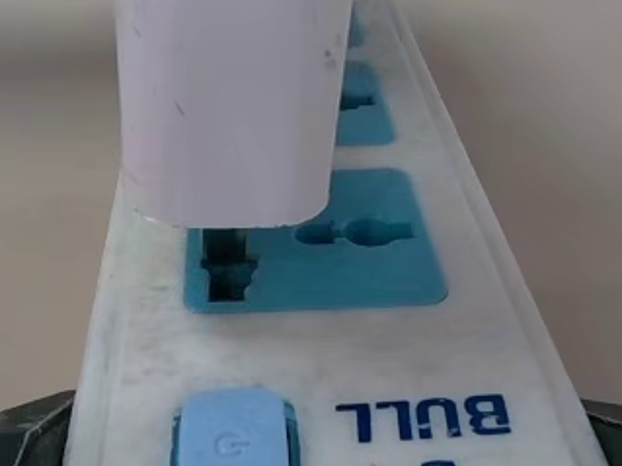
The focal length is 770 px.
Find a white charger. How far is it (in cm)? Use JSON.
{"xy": [229, 41], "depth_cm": 6.8}
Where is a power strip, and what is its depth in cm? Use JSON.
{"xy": [324, 465], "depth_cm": 7.5}
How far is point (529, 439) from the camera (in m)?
0.076
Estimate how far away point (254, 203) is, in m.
0.078
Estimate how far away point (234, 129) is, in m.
0.072
